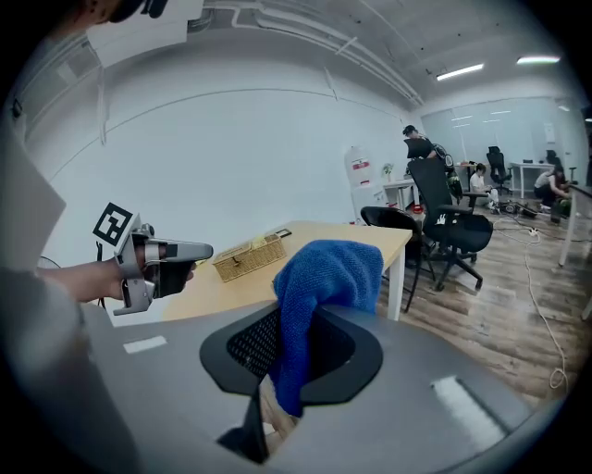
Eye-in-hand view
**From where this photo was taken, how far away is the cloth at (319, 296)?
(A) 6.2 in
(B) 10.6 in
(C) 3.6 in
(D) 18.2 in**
C

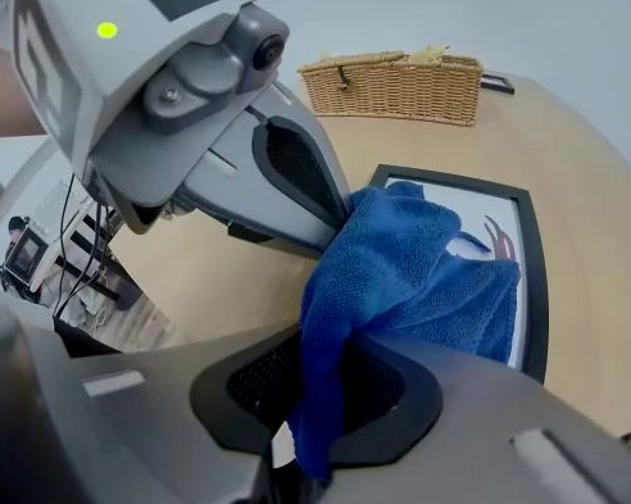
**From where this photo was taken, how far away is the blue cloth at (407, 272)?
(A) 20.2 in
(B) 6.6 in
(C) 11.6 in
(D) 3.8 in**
D

